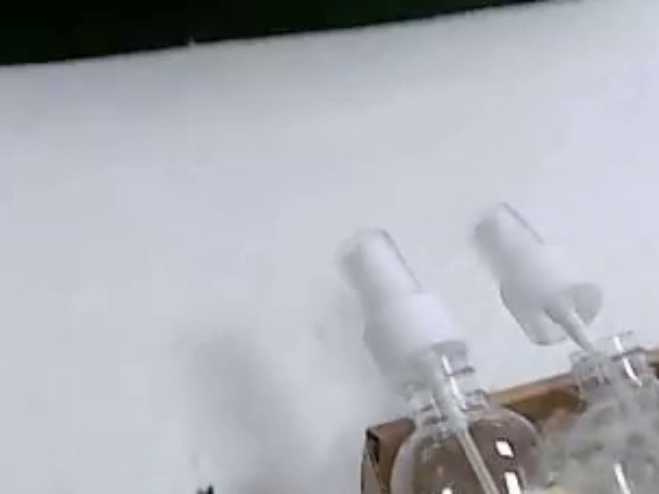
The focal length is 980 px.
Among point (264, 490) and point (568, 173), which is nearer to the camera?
point (264, 490)

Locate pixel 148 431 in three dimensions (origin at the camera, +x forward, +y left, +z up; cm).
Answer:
(30.5, 5.7, -5.9)

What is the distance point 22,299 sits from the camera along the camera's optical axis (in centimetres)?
34.1

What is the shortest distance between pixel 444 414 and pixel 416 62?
221 millimetres

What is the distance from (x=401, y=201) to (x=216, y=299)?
0.272ft

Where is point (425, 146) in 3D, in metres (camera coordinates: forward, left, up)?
(0.396, -0.038, 0.040)

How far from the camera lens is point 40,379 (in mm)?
318

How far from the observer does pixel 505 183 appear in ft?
1.256

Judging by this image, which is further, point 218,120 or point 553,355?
point 218,120

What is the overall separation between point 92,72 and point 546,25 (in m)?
0.203

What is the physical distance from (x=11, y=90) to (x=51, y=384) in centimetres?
15.6

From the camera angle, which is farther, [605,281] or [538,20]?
[538,20]

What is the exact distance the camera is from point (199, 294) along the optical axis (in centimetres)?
34.3

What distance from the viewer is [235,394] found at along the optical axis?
0.315m

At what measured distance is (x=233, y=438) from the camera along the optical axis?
0.304 metres

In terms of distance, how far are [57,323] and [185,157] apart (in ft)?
0.300

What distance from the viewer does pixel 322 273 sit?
0.351 meters

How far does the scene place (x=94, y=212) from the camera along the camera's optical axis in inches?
14.56

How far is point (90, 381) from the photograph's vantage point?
0.318m

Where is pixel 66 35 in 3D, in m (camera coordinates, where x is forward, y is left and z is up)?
(0.644, 0.172, 0.137)

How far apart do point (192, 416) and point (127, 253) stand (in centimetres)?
7.6
